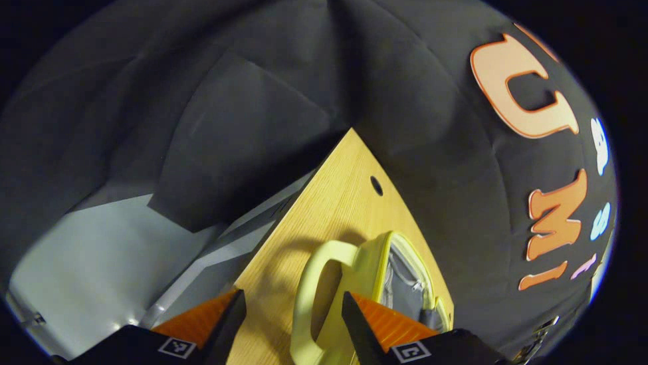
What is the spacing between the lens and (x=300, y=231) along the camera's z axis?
218mm

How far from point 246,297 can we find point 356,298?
0.083 metres

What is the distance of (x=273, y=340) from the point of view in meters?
0.123

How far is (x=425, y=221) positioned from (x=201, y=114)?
2.414 feet

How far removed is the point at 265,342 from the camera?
117 millimetres

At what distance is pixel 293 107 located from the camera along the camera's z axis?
530 mm

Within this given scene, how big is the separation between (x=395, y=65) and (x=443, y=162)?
1.034 ft

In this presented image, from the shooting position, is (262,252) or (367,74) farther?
(367,74)

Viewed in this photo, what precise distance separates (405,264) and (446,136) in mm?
418

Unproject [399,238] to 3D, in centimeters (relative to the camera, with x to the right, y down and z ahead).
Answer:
(10.0, 7.9, 25.7)

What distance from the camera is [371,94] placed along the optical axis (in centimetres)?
50.4

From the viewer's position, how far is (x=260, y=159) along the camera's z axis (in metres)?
0.624

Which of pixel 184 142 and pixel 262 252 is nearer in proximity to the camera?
pixel 262 252

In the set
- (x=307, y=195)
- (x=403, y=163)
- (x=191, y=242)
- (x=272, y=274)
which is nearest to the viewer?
(x=272, y=274)

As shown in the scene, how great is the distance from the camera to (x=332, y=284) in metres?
0.199

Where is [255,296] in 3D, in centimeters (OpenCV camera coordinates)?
(-5.2, 10.0, 13.7)

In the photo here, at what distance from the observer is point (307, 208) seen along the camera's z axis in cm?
25.0

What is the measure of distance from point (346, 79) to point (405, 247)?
459 mm

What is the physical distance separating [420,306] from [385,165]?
0.442 meters

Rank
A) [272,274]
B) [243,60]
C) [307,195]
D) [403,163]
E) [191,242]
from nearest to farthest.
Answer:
[272,274] < [307,195] < [243,60] < [403,163] < [191,242]

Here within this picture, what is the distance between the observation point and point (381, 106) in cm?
52.0

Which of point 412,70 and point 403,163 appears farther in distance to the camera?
point 403,163

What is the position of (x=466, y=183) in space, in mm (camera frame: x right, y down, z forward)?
(403, -12, 502)
